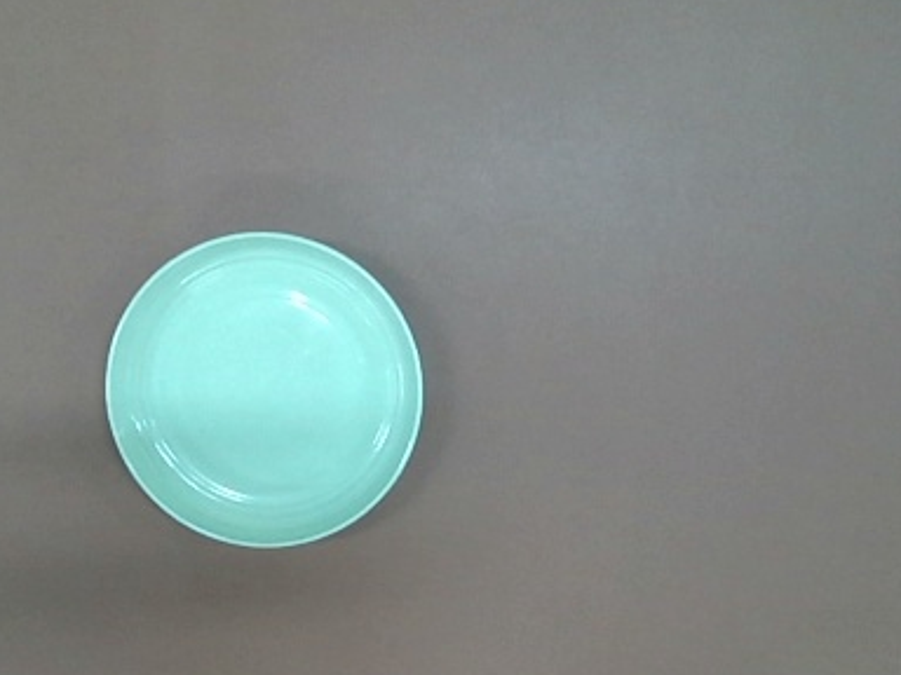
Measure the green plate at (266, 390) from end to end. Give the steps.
Physical span ≈ 19.9 cm
Edge pixels: (106, 390), (423, 390)
Apparent span = 423 - 106 = 317 px
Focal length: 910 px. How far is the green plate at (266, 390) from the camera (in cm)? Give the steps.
Depth = focal length × physical span / apparent span = 910 × 19.9 / 317 = 57.1 cm
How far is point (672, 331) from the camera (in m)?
0.582
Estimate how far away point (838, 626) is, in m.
0.619
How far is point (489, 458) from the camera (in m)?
0.600
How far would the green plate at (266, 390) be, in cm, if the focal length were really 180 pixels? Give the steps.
Depth = focal length × physical span / apparent span = 180 × 19.9 / 317 = 11.3 cm
